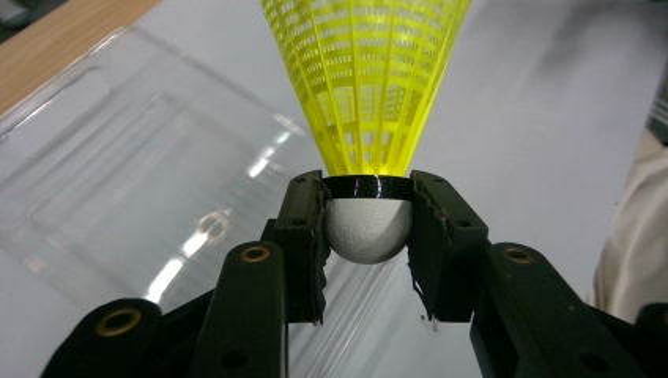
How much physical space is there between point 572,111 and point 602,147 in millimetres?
48

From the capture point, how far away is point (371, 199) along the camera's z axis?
89 mm

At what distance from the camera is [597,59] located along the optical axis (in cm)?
39.5

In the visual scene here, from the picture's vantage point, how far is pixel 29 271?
249 millimetres

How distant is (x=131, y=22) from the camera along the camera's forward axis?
348 millimetres

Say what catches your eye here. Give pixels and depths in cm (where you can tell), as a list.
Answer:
- yellow skirt [366,77]
- tray [118,196]: 28.0 cm

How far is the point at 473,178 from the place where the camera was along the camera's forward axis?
31.8 centimetres

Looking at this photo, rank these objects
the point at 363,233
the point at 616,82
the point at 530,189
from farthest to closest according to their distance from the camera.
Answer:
the point at 616,82 → the point at 530,189 → the point at 363,233

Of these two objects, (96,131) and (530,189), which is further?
(530,189)

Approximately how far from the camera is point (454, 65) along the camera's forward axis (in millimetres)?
367

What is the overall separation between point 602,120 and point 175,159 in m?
0.432

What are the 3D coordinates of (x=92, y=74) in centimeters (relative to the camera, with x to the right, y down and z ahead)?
(-22.8, -10.8, 31.9)

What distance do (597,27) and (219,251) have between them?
0.503 m

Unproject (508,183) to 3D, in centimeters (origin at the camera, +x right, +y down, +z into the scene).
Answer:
(16.4, -0.6, 32.1)

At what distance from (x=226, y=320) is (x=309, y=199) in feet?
0.130

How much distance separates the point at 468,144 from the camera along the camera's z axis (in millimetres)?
332

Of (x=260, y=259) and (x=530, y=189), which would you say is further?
(x=530, y=189)

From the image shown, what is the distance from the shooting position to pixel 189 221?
278mm
